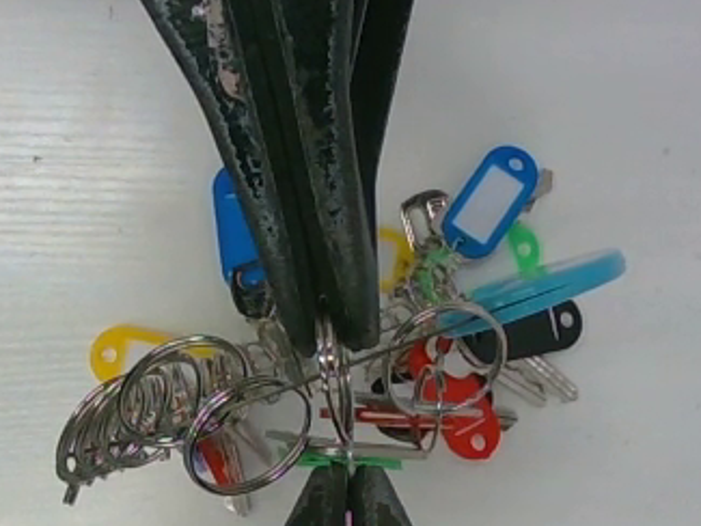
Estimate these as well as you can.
Prompt: Let's figure out how wide the blue tag at pixel 488,201 is. Answer in cm. Leave out the unit.
Response: 2.1

Prompt: The blue tag at pixel 488,201 length? Answer in cm. Leave out the unit.
Response: 4.6

